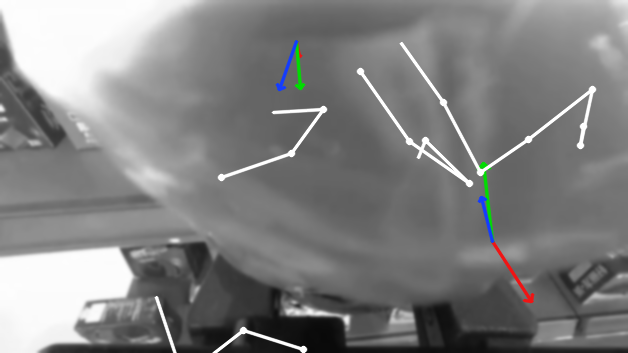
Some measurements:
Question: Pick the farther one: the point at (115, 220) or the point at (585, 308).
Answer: The point at (585, 308).

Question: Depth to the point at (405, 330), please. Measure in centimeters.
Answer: Roughly 52.9 cm.

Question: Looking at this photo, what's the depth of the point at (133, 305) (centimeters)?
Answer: Roughly 50.6 cm.

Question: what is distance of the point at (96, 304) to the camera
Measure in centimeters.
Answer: Roughly 51.2 cm.

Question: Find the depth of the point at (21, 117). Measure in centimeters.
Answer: Roughly 29.9 cm.

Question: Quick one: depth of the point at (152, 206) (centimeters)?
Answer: Roughly 29.3 cm.

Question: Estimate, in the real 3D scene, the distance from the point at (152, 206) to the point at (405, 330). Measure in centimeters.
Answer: Roughly 44.3 cm.

